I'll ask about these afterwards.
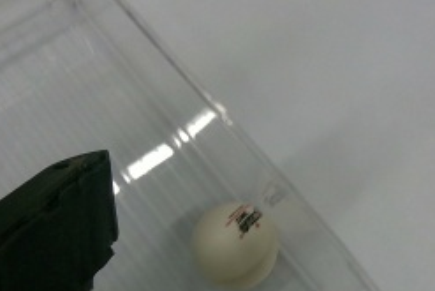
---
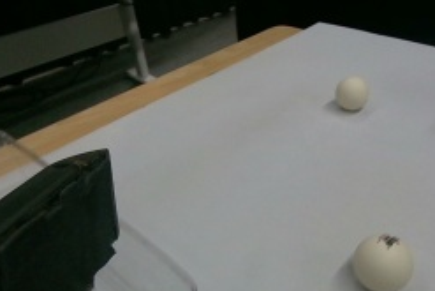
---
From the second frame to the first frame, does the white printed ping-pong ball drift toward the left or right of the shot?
left

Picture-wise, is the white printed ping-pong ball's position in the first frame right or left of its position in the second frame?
left

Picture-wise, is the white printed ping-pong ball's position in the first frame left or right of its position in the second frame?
left

